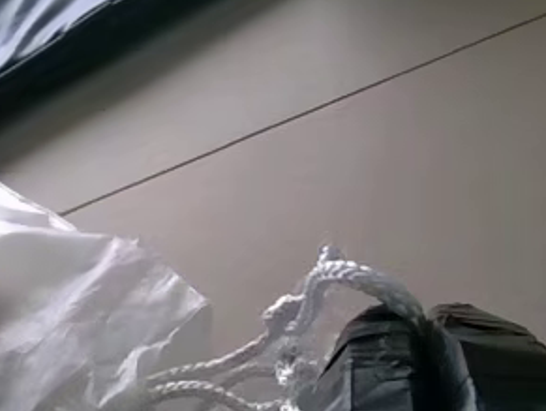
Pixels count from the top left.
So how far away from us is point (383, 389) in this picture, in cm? 7.2 cm.
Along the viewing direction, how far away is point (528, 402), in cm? 6.5 cm.
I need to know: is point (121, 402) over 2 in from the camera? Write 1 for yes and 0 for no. 1
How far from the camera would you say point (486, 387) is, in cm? 6.7 cm.
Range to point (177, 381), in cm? 12.1 cm.
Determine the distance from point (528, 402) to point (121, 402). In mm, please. 74 mm.
